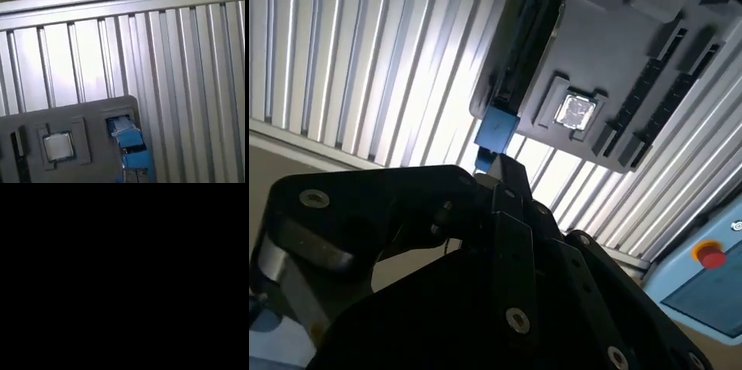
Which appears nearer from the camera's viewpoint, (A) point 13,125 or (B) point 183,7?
(A) point 13,125

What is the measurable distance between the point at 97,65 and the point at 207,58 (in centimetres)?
14.4

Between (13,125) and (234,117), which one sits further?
(234,117)

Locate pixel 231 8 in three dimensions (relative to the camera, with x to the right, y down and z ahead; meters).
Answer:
(0.142, -0.108, 0.361)

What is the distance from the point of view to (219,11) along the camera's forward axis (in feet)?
1.19

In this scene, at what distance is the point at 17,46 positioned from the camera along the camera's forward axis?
0.35 meters

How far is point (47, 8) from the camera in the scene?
1.147ft

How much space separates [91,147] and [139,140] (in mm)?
162

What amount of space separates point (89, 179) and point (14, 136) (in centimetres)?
10.9

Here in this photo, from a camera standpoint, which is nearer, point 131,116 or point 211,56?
point 131,116

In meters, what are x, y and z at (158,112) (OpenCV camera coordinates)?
(0.048, 0.027, 0.361)

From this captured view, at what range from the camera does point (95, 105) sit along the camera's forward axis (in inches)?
13.71

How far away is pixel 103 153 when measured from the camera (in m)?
0.35

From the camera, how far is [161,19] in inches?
14.16

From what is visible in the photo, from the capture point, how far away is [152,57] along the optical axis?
1.175 feet

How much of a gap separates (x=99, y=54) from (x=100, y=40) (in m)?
0.02

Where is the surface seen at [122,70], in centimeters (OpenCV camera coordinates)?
(0.0, -2.7, 35.6)

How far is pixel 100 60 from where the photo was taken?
354 mm

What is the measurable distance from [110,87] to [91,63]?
4.0 cm

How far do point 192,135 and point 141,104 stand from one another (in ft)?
0.27

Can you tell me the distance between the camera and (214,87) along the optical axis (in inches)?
14.33
